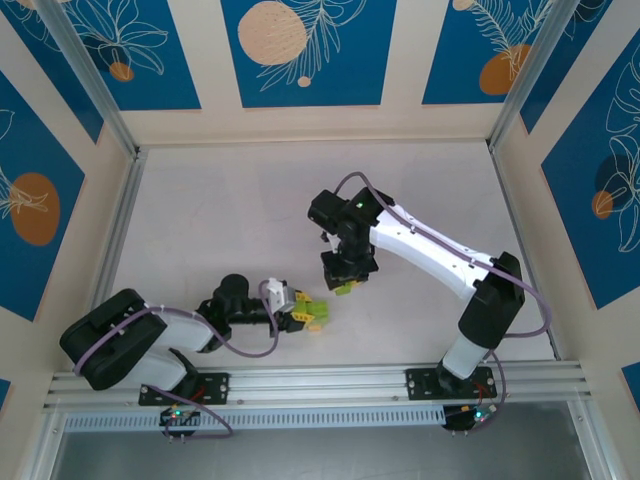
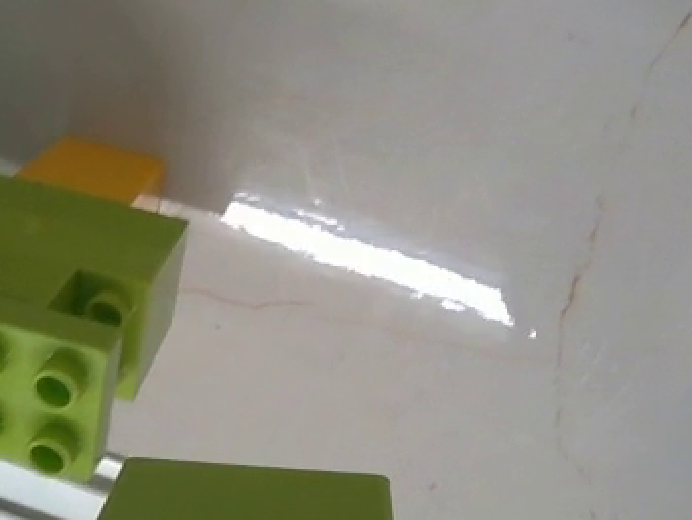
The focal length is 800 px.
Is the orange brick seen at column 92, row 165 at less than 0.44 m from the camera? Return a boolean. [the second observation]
True
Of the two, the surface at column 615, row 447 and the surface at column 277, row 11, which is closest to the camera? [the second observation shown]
surface at column 277, row 11
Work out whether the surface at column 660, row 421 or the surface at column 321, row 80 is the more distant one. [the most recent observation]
surface at column 660, row 421
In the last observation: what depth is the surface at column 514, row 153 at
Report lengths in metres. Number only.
0.228
